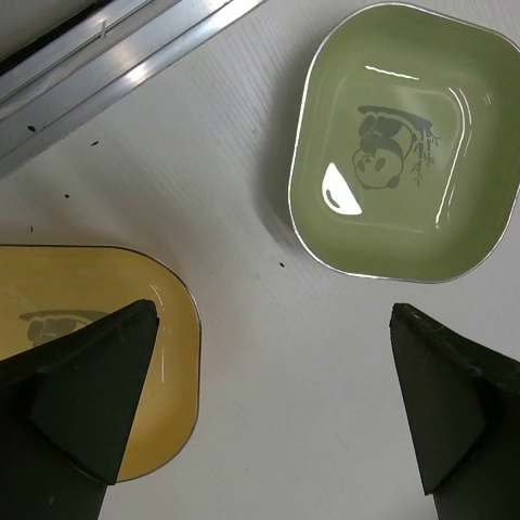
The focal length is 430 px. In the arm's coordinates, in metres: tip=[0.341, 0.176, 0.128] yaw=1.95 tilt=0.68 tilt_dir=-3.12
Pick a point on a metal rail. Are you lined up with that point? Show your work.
Metal rail: at (78, 76)
Going straight down, the gripper lands at: (227, 244)
Gap right in the image ≈ -0.078 m
Gap up in the image ≈ 0.097 m
Image right, in the arm's axes = (cos(yaw), sin(yaw)) = (cos(1.95), sin(1.95)) = (-0.370, 0.929)
Image up, in the arm's axes = (-sin(yaw), cos(yaw)) = (-0.929, -0.370)
Move = gap right × image right + gap up × image up = -0.078 × (-0.370, 0.929) + 0.097 × (-0.929, -0.370) = (-0.061, -0.108) m
Goal = tip + move = (0.341, 0.176) + (-0.061, -0.108) = (0.280, 0.068) m
Length of the move = √((-0.061)² + (-0.108)²) = 0.124 m
Lined up (within 0.02 m)? 0.124 ≥ 0.02, so no
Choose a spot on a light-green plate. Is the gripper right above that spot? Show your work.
Light-green plate: at (414, 141)
Going straight down, the gripper lands at: (227, 244)
Gap right in the image ≈ 0.119 m
Gap up in the image ≈ 0.061 m
Image right, in the arm's axes = (cos(yaw), sin(yaw)) = (cos(1.95), sin(1.95)) = (-0.370, 0.929)
Image up, in the arm's axes = (-sin(yaw), cos(yaw)) = (-0.929, -0.370)
Move = gap right × image right + gap up × image up = 0.119 × (-0.370, 0.929) + 0.061 × (-0.929, -0.370) = (-0.101, 0.088) m
Goal = tip + move = (0.341, 0.176) + (-0.101, 0.088) = (0.240, 0.264) m
Length of the move = √((-0.101)² + 0.088²) = 0.134 m
Lined up (within 0.02 m)? 0.134 ≥ 0.02, so no
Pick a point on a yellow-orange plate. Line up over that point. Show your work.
Yellow-orange plate: at (13, 293)
Going straight down, the gripper lands at: (227, 244)
Gap right in the image ≈ -0.120 m
Gap up in the image ≈ -0.020 m
Image right, in the arm's axes = (cos(yaw), sin(yaw)) = (cos(1.95), sin(1.95)) = (-0.370, 0.929)
Image up, in the arm's axes = (-sin(yaw), cos(yaw)) = (-0.929, -0.370)
Move = gap right × image right + gap up × image up = -0.120 × (-0.370, 0.929) + (-0.020) × (-0.929, -0.370) = (0.063, -0.104) m
Goal = tip + move = (0.341, 0.176) + (0.063, -0.104) = (0.404, 0.072) m
Length of the move = √(0.063² + (-0.104)²) = 0.122 m
Lined up already (within 0.02 m)? 0.122 ≥ 0.02, so no
